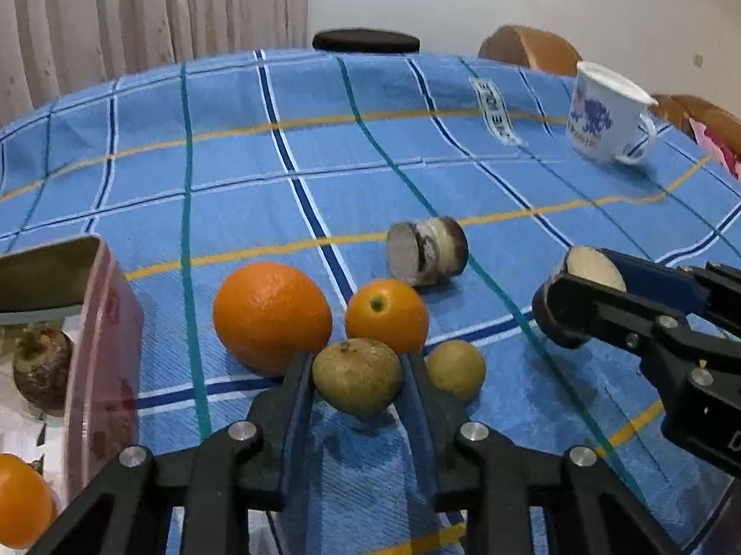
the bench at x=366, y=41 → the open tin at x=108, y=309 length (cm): 200.6
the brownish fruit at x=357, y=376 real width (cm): 2.7
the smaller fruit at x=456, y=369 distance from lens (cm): 13.2
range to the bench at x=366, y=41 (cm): 170.5
